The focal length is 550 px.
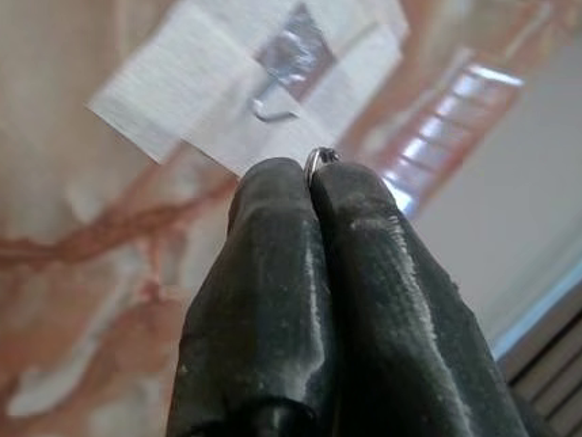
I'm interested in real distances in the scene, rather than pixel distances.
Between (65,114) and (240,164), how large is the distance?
69mm

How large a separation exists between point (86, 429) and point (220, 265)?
0.18 meters

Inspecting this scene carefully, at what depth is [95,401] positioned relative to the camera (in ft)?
0.69

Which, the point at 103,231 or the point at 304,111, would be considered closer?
the point at 103,231

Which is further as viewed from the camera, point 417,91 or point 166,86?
point 417,91

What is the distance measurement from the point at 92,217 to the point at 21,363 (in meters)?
0.06

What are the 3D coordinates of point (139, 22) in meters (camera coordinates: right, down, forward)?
(-0.039, -0.050, 0.133)

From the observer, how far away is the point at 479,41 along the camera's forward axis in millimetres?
259

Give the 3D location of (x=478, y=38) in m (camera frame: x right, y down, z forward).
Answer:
(0.088, -0.085, 0.259)

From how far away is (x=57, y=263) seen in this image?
0.16 m

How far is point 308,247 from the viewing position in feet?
0.22

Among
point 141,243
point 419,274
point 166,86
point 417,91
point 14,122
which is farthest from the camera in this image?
point 417,91

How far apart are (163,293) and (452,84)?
0.17 metres

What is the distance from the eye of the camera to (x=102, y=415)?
0.22 metres

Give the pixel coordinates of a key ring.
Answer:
(320, 158)

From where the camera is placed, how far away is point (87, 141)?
0.14 metres

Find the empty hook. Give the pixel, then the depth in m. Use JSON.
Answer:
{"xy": [276, 107], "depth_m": 0.185}

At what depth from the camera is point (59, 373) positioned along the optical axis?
0.613 ft

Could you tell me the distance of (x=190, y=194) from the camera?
0.598ft
